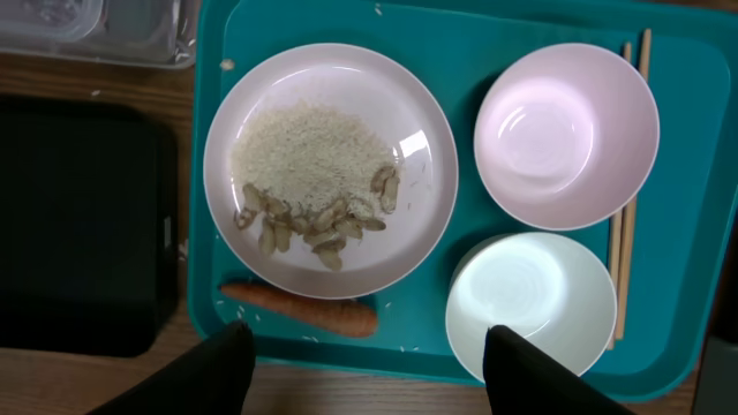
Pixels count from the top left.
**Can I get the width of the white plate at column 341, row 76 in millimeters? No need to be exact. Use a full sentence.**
From the image, the width of the white plate at column 341, row 76 is estimated at 187 millimetres.

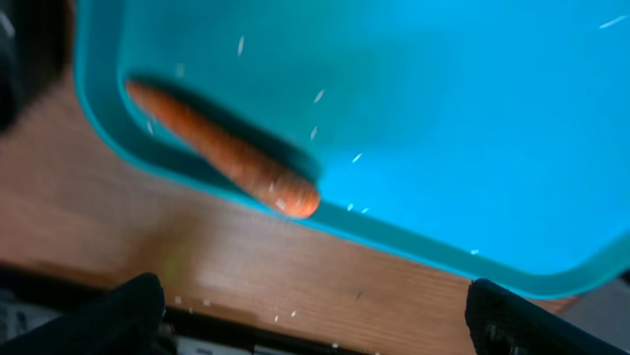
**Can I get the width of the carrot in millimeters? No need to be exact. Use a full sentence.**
From the image, the width of the carrot is estimated at 20 millimetres.

